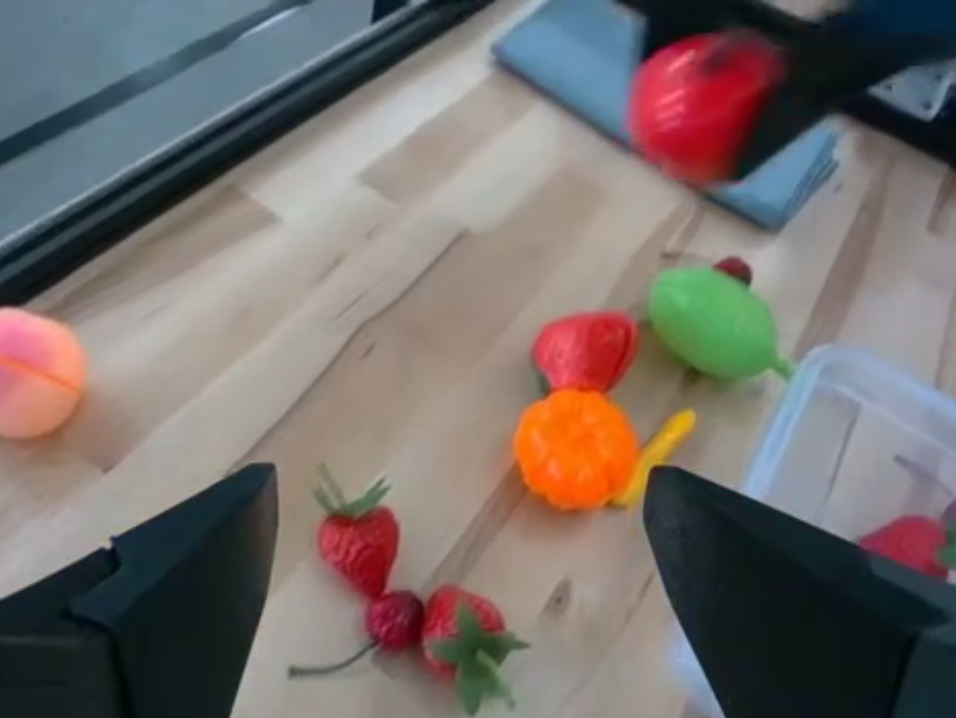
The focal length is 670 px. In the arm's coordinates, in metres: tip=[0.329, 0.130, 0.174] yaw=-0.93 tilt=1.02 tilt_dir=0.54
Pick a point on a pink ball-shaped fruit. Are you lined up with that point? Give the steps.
Pink ball-shaped fruit: pixel (13, 363)
Spot straight below the gripper: (361, 712)
Gap right in the picture ≈ -0.143 m
Gap up in the picture ≈ 0.108 m
Picture right, in the arm's axes = (cos(yaw), sin(yaw)) = (cos(-0.93), sin(-0.93)) = (0.598, -0.802)
Picture up, in the arm's axes = (-sin(yaw), cos(yaw)) = (0.802, 0.598)
Move = gap right × picture right + gap up × picture up = -0.143 × (0.598, -0.802) + 0.108 × (0.802, 0.598) = (0.001, 0.179) m
Goal = tip + move = (0.329, 0.130) + (0.001, 0.179) = (0.330, 0.309) m
Distance to move = √(0.001² + 0.179²) = 0.179 m
Lined up (within 0.02 m)? 0.179 ≥ 0.02, so no
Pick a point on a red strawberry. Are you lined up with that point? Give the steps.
Red strawberry: pixel (360, 527)
Spot straight below the gripper: (361, 712)
Gap right in the picture ≈ -0.006 m
Gap up in the picture ≈ 0.059 m
Picture right, in the arm's axes = (cos(yaw), sin(yaw)) = (cos(-0.93), sin(-0.93)) = (0.598, -0.802)
Picture up, in the arm's axes = (-sin(yaw), cos(yaw)) = (0.802, 0.598)
Move = gap right × picture right + gap up × picture up = -0.006 × (0.598, -0.802) + 0.059 × (0.802, 0.598) = (0.044, 0.040) m
Goal = tip + move = (0.329, 0.130) + (0.044, 0.040) = (0.373, 0.170) m
Distance to move = √(0.044² + 0.040²) = 0.059 m
Lined up (within 0.02 m)? 0.059 ≥ 0.02, so no
